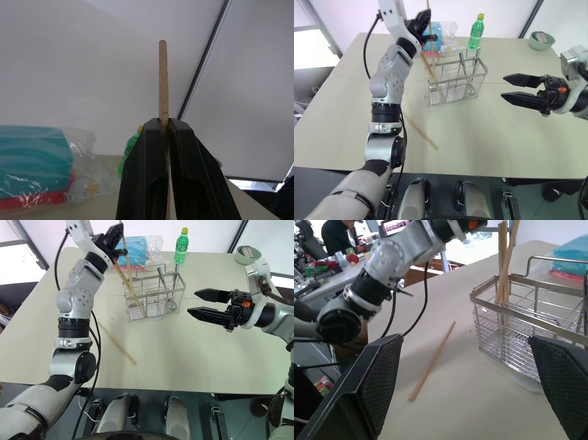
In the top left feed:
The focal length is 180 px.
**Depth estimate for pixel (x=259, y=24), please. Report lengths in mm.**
805

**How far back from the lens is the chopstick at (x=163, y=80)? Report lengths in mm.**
108

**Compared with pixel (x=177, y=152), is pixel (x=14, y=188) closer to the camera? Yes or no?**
no

